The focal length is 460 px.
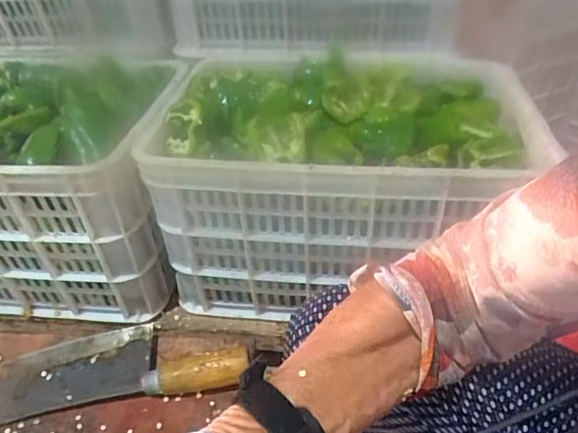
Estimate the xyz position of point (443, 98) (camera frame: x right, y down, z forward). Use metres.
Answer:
(0.239, -0.183, 0.711)

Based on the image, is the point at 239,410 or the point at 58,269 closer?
the point at 239,410

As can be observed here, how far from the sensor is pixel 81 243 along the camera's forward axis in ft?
2.09

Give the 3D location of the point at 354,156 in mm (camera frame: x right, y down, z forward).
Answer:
(86, -79, 604)

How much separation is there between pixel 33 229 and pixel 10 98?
21.7 cm

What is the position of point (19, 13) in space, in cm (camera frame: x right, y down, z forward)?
(-52.8, -39.8, 92.2)

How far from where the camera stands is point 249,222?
23.87 inches

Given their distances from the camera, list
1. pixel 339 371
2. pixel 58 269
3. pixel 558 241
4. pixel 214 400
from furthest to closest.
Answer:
pixel 58 269 > pixel 214 400 > pixel 339 371 > pixel 558 241

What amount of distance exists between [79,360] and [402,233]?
1.287 feet

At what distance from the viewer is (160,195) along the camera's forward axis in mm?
599

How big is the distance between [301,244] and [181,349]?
0.21 m

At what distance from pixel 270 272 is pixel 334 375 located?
408mm

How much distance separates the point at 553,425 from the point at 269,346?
440mm

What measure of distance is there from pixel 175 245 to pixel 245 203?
0.458ft

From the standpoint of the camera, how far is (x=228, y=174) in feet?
1.80

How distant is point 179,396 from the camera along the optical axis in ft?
1.44

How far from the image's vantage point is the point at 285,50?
0.86m

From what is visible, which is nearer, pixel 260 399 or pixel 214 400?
pixel 260 399

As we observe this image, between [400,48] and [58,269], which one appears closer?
[58,269]

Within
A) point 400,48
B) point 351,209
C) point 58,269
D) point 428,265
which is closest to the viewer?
point 428,265

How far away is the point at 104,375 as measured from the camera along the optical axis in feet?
1.50

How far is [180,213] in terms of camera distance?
0.61 metres

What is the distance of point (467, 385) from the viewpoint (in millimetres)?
346
